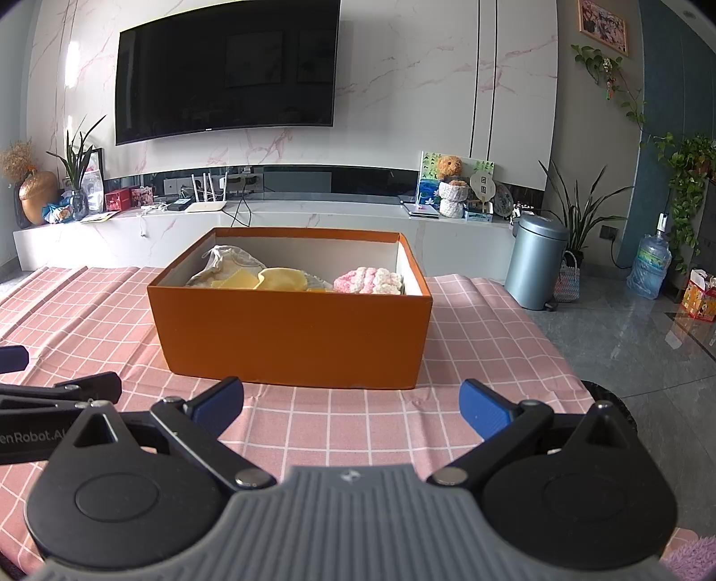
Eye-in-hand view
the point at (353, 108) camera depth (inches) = 57
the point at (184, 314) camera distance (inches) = 12
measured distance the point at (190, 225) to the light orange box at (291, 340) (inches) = 55
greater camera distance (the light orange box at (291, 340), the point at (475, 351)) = point at (475, 351)
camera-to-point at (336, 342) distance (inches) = 13
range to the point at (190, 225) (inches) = 57
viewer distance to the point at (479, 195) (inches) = 61
